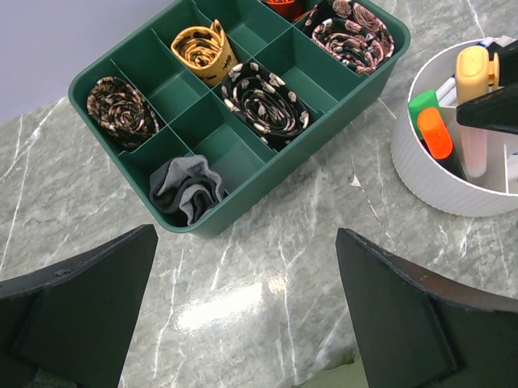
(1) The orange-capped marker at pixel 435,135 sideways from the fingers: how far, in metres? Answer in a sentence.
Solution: The left/right gap between the gripper fingers and the orange-capped marker at pixel 435,135 measures 0.138m right.
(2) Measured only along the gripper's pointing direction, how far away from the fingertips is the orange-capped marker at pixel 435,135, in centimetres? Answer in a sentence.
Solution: In the pointing direction, the distance still to close between the jaws and the orange-capped marker at pixel 435,135 is 10.6cm.
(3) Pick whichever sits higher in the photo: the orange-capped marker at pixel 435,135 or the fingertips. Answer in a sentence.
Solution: The orange-capped marker at pixel 435,135 is higher in the photo.
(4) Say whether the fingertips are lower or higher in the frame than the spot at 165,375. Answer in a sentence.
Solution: In the frame, the fingertips appear higher than the spot at 165,375.
